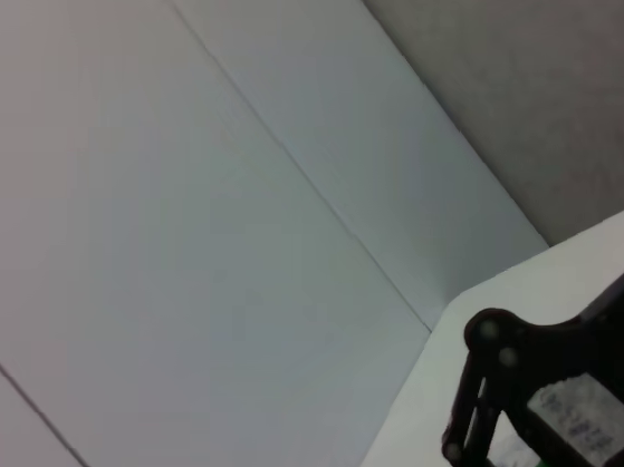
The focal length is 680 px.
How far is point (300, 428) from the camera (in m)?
0.56
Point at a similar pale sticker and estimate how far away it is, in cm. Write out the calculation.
Pixel: (577, 417)
Endpoints: (565, 441), (609, 391)
Span in the image = √((609 - 565)² + (441 - 391)²) = 67 px
Physical span ≈ 1.7 cm
Distance from the camera = focal length × physical span / span in the image = 680 × 1.7 / 67 = 17.3 cm
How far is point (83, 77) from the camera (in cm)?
57.5
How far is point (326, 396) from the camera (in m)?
0.59
